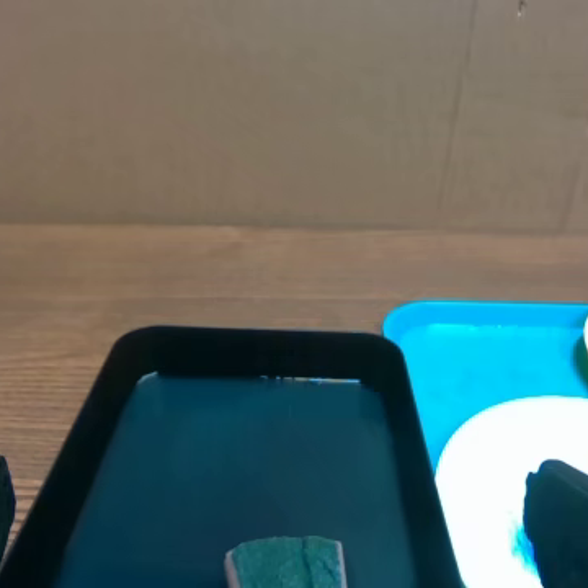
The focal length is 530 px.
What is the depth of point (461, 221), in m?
0.61
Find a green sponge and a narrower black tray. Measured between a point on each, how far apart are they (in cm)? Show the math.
Green sponge: pixel (286, 562), depth ≈ 22.6 cm
Narrower black tray: pixel (123, 407), depth ≈ 34.4 cm
Gap in the image plane ≈ 11.1 cm
Depth gap = 34.4 - 22.6 = 11.8 cm
Total distance = √(gap in the image plane² + depth gap²) = √(11.1² + 11.8²) = 16.2 cm
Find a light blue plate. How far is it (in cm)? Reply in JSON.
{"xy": [484, 474], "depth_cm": 28.9}
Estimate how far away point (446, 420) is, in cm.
34.0
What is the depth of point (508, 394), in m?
0.36
